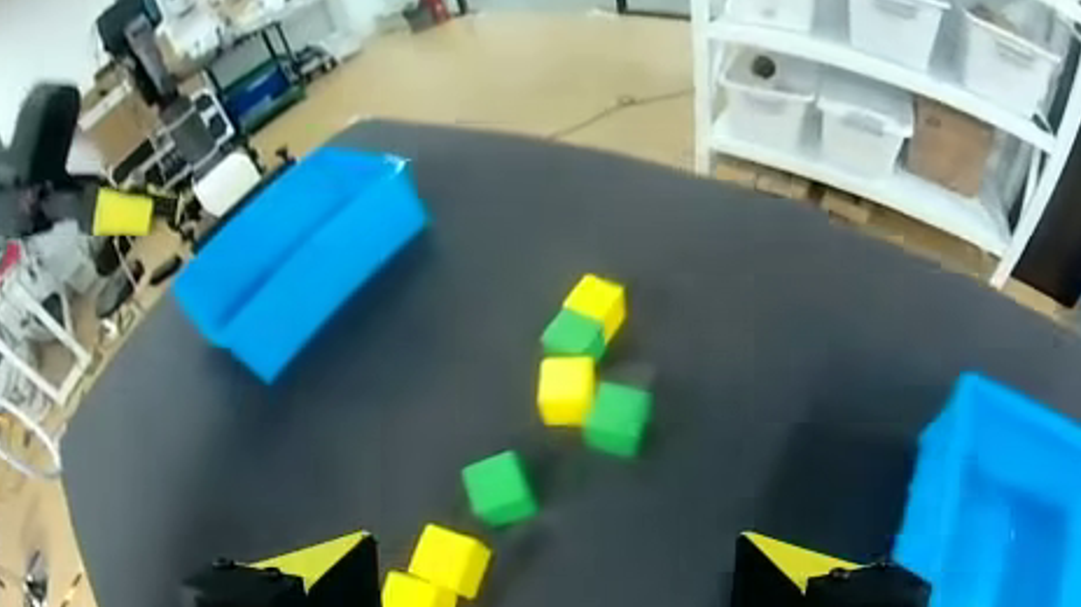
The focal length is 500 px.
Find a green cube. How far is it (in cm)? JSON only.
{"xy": [496, 491], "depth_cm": 25.7}
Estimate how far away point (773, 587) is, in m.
0.09
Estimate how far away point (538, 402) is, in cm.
31.9
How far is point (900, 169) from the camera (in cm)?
124.2
